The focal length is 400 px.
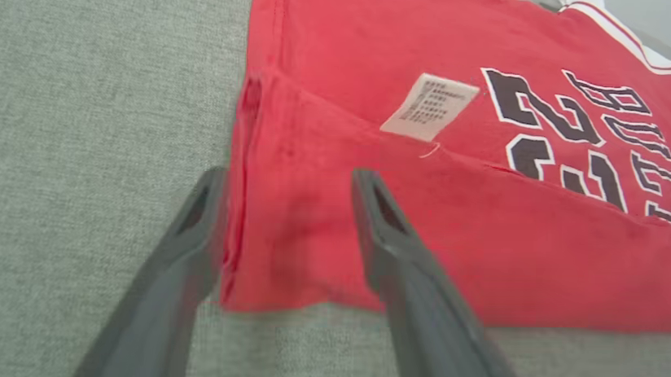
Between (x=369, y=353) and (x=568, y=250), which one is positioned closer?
(x=369, y=353)

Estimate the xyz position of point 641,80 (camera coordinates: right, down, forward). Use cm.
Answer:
(24.3, -8.7, 33.8)

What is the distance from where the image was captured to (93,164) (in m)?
0.121

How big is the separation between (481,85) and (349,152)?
12.0 cm

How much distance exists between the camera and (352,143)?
0.157 m

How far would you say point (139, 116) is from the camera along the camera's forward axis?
5.35 inches

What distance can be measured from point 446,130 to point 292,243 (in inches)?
4.15

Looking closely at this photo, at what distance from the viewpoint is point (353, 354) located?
135 mm

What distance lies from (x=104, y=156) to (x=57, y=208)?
23 mm

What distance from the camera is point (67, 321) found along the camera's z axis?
0.335 feet

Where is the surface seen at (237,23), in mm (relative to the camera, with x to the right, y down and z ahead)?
(-46, -80, 179)

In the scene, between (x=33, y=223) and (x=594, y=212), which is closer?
(x=33, y=223)

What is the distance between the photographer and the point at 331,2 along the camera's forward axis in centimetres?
21.2

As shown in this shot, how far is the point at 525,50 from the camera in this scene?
28.5 cm

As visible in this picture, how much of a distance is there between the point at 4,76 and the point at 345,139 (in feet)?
0.420

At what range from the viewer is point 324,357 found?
0.428 ft

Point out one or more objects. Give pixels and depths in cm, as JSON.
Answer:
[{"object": "care label", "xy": [429, 107], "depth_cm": 15.6}]

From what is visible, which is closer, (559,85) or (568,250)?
(568,250)
